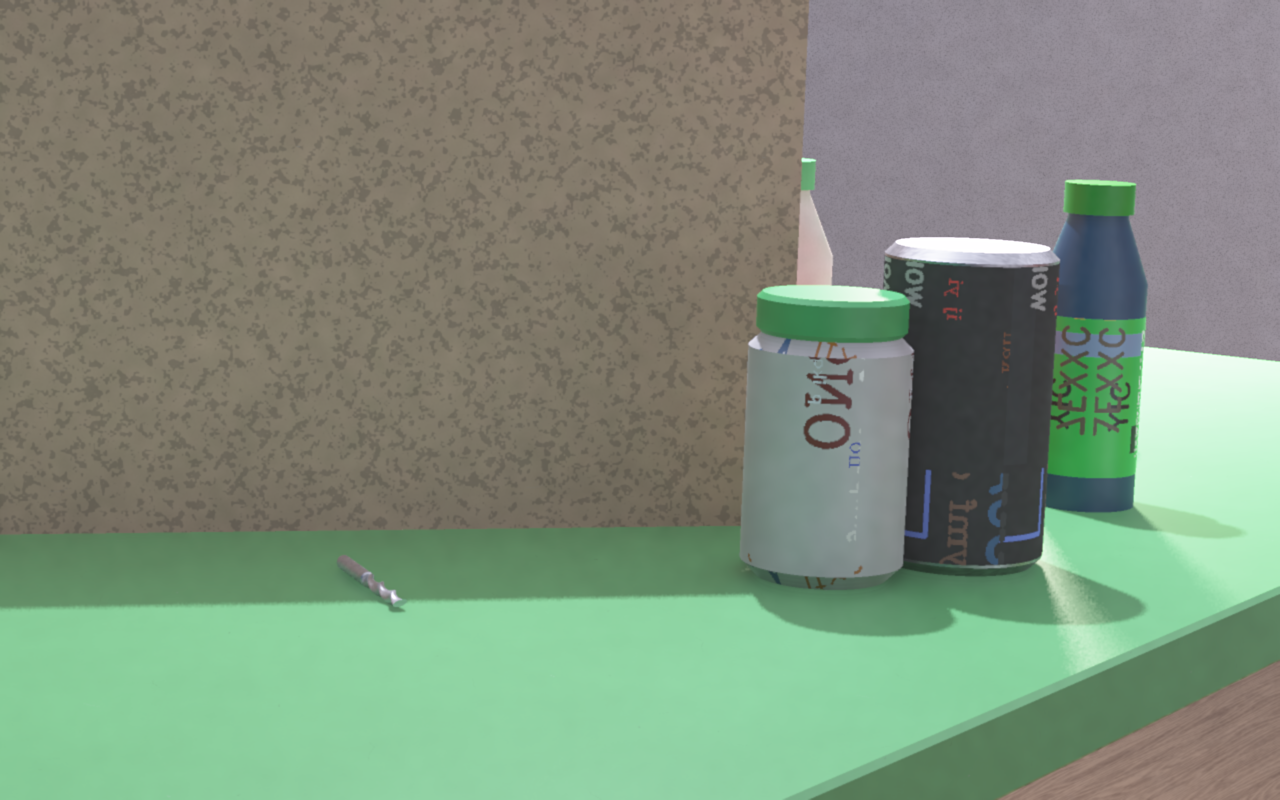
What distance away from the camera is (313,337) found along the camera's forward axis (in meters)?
0.985

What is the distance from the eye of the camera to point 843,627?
86.8 centimetres

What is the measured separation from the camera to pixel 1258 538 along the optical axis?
3.438 feet

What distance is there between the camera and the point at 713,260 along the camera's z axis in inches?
40.02

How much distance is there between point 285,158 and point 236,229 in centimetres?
3.3

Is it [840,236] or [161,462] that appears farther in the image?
[840,236]

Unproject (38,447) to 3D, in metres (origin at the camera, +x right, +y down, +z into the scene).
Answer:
(-0.228, 0.018, 0.967)

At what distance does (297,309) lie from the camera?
982 mm

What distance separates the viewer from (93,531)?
0.977m

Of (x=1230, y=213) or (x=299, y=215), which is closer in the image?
(x=299, y=215)

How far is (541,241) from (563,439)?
0.080 meters

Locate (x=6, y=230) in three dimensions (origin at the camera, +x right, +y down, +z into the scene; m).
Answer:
(-0.237, -0.063, 0.952)

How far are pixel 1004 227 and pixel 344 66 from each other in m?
4.536

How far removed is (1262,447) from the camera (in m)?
1.280

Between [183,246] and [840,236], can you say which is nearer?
[183,246]

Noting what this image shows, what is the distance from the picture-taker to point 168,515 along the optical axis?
98.3 centimetres

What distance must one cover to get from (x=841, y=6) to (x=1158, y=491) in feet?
15.513

